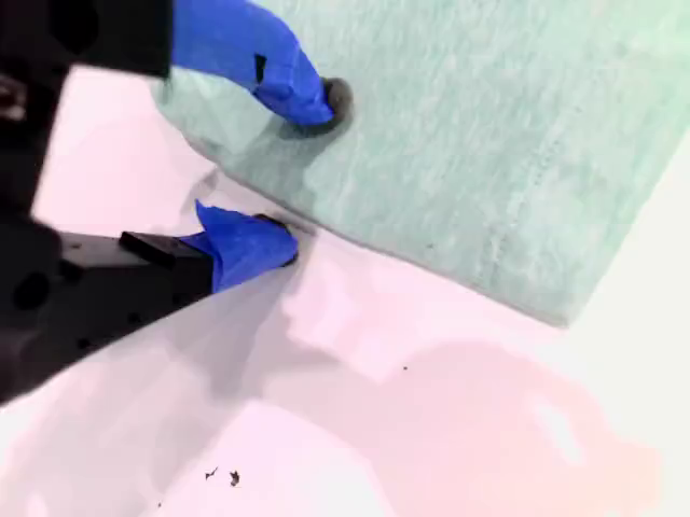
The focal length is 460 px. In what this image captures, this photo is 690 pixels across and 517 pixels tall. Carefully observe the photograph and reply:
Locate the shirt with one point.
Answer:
(485,141)

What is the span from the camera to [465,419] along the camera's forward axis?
0.11 metres

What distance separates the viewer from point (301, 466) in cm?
12.4

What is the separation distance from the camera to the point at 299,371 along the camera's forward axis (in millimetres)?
132

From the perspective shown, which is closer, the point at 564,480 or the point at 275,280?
the point at 564,480

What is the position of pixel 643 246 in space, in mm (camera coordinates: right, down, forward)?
(60, -1, 104)

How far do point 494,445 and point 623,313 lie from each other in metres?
0.04

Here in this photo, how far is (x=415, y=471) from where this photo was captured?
0.11 meters

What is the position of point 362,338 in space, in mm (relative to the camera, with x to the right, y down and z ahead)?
(-2, 27, 126)

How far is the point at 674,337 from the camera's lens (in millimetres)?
97

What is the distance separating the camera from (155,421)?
0.15 metres

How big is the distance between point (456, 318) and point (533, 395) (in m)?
0.03

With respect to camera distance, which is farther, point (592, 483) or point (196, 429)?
point (196, 429)

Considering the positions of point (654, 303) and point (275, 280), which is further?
point (275, 280)

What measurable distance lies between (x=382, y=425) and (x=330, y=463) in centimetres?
1.8

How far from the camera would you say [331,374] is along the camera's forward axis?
0.417ft

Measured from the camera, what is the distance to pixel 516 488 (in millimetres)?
102
